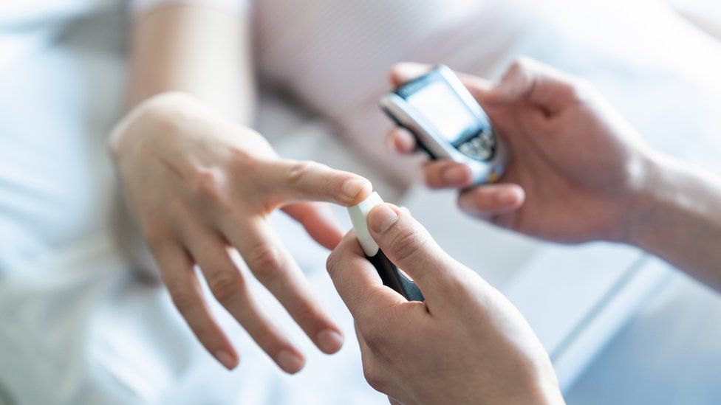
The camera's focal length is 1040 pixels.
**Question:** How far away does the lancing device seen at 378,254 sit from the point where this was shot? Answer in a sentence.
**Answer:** The estimated depth of the lancing device seen at 378,254 from the camera is 520 millimetres.

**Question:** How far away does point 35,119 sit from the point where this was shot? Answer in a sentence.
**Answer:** The estimated depth of point 35,119 from the camera is 748 millimetres.

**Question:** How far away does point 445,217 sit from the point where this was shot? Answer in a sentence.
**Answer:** The estimated depth of point 445,217 from the camera is 732 millimetres.

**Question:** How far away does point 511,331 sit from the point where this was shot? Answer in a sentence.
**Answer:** The estimated depth of point 511,331 from the camera is 478 millimetres.

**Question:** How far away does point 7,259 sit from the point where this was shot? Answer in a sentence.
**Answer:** The estimated depth of point 7,259 from the camera is 685 millimetres.

